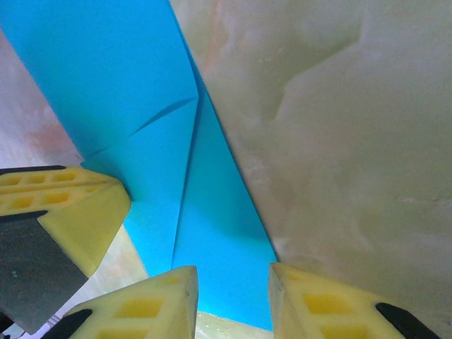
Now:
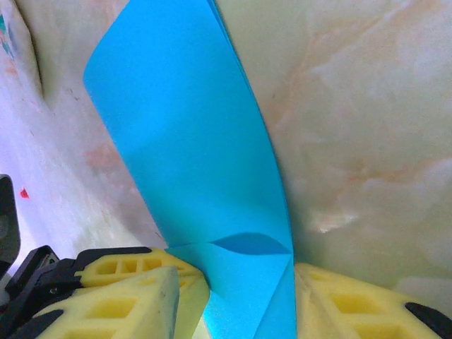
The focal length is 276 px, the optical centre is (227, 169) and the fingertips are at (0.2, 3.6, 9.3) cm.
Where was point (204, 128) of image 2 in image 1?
out of view
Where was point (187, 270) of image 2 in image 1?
[102, 179]
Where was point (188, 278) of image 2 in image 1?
[102, 185]
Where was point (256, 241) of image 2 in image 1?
[168, 108]
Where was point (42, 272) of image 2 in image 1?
out of view
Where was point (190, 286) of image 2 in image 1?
[103, 190]
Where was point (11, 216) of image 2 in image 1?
out of view
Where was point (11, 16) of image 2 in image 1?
out of view
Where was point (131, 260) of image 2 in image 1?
[39, 175]
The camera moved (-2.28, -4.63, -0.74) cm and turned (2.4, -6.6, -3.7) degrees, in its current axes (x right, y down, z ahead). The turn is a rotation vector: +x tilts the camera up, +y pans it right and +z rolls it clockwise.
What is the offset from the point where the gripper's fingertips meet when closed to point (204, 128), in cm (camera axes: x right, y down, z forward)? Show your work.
Same point in image 1: out of view, so can't triangulate
Depth by eye ≈ 10.7 cm
Right of the camera = (x − centre x) × depth ÷ focal length = (204 − 227) × 10.7 ÷ 276 = -0.9 cm
Down from the camera = (y − centre y) × depth ÷ focal length = (128 − 169) × 10.7 ÷ 276 = -1.6 cm
Offset = (right, down, depth) − fingertips = (-0.9, -1.6, 10.7) − (0.2, 3.6, 9.3) = (-1.1, -5.2, 1.4) cm
Would closing now pinch that exact spot? no
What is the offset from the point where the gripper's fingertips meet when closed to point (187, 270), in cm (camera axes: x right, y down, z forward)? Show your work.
Same point in image 1: (102, 179)
Lens distortion: small
With the camera's turn undone = (102, 179) rotated by (-2.4, 6.6, 3.7) degrees = (138, 183)
Parallax in y = 183 − 270 = -87 px
Pixels from centre = 183 − 169 = 14 px
Depth = (focal length × move down − pixels from centre × move ahead) ÷ parallax = (276 × (-4.63) − 14 × (-0.74)) ÷ (-87) = (-1277.88 − (-10.36)) ÷ (-87) = -1267.52 ÷ (-87) = 14.6 cm
Right of the camera = (x − centre x) × depth ÷ focal length = (187 − 227) × 14.6 ÷ 276 = -2.1 cm
Down from the camera = (y − centre y) × depth ÷ focal length = (270 − 169) × 14.6 ÷ 276 = 5.3 cm
Offset = (right, down, depth) − fingertips = (-2.1, 5.3, 14.6) − (0.2, 3.6, 9.3) = (-2.3, 1.7, 5.3) cm
Would closing now pinch that exact spot? no
